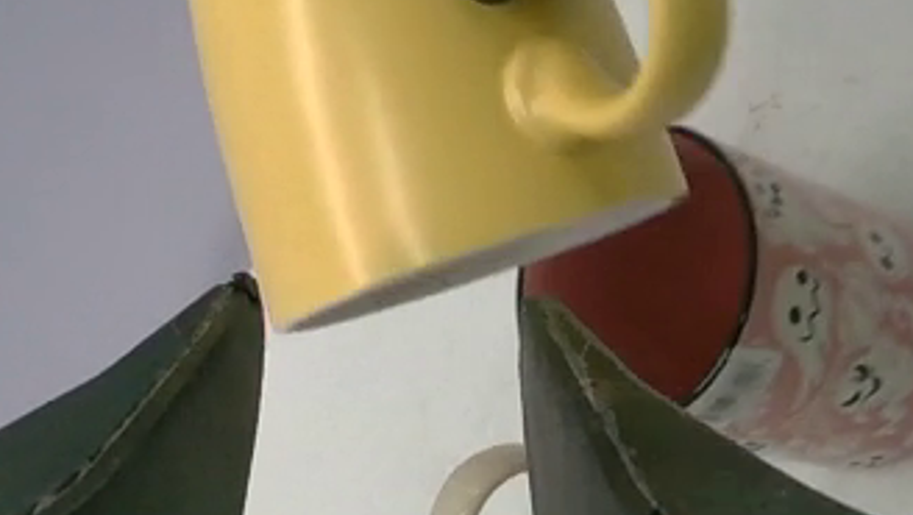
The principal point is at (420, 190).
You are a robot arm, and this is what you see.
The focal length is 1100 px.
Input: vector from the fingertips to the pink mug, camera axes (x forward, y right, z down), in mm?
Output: [126, 98, 13]
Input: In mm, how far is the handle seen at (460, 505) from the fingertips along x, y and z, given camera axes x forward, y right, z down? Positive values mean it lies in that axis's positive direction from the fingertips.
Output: [174, 17, 76]
